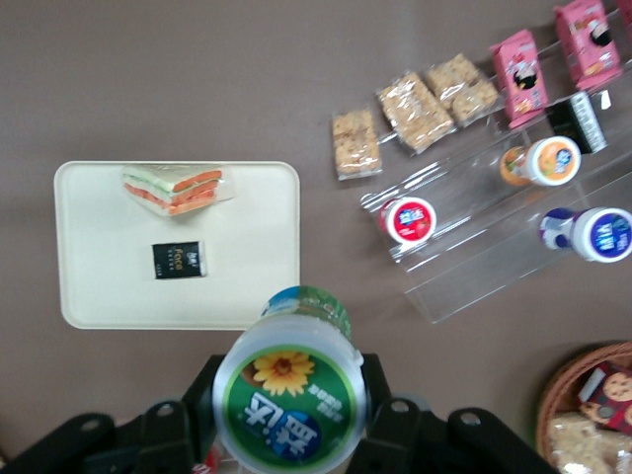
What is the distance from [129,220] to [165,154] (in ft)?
0.39

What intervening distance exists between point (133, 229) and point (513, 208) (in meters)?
0.60

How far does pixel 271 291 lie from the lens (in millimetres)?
610

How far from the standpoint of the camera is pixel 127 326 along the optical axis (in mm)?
614

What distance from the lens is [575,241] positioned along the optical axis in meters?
0.39

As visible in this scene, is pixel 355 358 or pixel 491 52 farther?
pixel 491 52

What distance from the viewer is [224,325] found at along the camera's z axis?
0.61 m

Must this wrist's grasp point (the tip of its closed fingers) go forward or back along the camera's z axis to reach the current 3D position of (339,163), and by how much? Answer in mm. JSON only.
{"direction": "forward", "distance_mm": 389}

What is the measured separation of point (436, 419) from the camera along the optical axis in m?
0.11

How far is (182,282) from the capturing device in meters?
0.61

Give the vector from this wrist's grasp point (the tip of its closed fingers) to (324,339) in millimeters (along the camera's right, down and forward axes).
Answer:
(11, -19, -27)

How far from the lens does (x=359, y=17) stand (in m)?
0.57

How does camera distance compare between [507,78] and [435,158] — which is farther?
[435,158]

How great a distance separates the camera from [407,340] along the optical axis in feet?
2.04

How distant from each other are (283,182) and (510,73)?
0.35 m

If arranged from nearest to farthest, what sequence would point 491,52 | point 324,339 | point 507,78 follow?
1. point 324,339
2. point 507,78
3. point 491,52

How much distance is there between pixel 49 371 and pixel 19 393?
0.208 feet

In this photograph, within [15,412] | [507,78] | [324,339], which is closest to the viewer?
[324,339]

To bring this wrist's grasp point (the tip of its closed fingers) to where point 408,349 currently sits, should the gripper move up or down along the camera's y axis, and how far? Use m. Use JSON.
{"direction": "down", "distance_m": 0.129}

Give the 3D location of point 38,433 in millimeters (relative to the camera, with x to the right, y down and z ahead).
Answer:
(-471, 326, 629)

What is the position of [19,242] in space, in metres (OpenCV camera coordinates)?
(-0.481, 0.008, 0.601)

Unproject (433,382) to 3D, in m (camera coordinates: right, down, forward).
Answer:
(0.187, 0.240, 0.628)

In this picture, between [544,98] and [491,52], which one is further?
[491,52]

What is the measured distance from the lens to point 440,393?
0.63m

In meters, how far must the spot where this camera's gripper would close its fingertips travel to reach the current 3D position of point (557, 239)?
0.39

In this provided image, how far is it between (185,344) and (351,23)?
0.57m

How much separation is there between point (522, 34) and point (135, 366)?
0.77 meters
